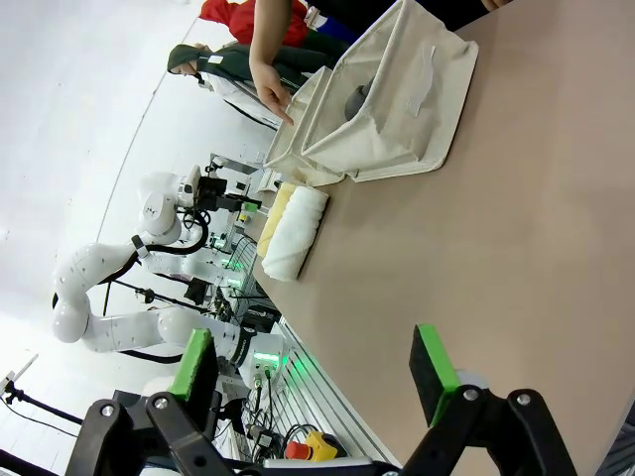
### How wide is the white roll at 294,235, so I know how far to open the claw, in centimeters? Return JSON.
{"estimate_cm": 8}

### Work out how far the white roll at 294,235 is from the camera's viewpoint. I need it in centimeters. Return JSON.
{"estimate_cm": 75}

